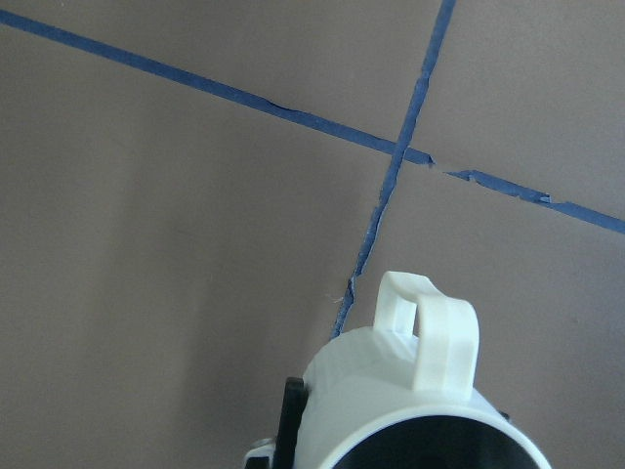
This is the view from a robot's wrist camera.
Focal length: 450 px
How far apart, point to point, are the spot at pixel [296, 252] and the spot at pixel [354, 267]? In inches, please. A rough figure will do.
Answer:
That's roughly 2 inches.
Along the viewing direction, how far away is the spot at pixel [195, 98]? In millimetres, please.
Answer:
350 millimetres.
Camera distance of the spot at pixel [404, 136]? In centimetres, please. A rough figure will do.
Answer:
It's about 35 centimetres away.
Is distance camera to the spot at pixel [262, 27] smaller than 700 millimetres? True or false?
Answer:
true
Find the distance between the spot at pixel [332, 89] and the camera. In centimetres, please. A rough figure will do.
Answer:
Its depth is about 35 centimetres.
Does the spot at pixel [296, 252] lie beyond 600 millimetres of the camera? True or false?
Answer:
false
